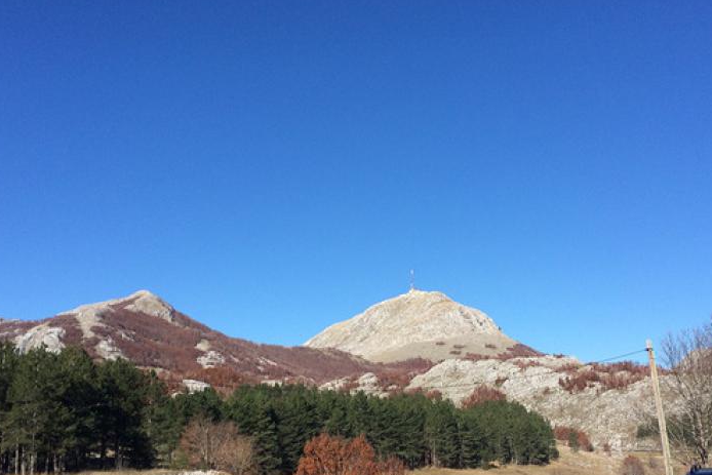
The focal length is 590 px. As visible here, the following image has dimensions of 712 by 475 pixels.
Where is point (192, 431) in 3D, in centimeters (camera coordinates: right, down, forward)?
(-1663, 1974, 5979)

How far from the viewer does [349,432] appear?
2973 inches

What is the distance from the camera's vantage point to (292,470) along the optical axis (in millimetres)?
68396

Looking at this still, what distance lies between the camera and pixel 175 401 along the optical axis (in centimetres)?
6574

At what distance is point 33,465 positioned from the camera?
5370 centimetres

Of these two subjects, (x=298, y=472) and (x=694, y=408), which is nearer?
(x=298, y=472)

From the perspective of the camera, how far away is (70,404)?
5694cm

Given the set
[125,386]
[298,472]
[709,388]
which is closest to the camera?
[298,472]

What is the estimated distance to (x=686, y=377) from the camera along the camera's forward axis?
41.7 meters

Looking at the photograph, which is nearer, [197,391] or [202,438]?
[202,438]

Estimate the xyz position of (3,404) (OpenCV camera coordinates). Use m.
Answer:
(-32.38, 15.41, 54.50)

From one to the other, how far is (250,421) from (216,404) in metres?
4.90

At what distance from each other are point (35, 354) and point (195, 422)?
1927cm

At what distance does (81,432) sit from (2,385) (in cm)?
829

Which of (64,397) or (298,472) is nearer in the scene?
(298,472)

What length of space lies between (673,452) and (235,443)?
39829 mm

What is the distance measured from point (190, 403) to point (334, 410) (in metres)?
19.0

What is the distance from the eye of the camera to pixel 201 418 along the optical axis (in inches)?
2441

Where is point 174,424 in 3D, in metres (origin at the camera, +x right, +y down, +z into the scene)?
(-19.44, 20.09, 63.24)

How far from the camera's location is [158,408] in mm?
65119

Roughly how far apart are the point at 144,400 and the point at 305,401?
19.4 metres

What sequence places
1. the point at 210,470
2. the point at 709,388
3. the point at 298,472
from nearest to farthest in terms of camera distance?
the point at 298,472 → the point at 709,388 → the point at 210,470

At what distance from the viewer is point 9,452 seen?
181 feet
